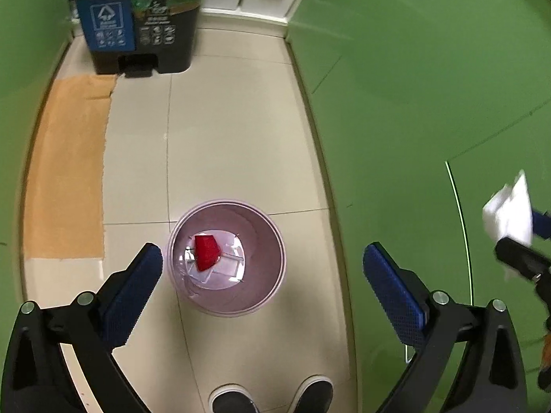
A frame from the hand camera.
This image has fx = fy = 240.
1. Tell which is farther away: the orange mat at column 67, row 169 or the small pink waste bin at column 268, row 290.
the orange mat
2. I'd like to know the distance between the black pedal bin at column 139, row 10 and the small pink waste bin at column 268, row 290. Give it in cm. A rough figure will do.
72 cm
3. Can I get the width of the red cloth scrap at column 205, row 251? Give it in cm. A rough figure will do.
7 cm
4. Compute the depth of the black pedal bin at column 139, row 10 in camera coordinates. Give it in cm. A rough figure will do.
45 cm
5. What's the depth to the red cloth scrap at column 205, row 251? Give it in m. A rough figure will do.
0.52 m
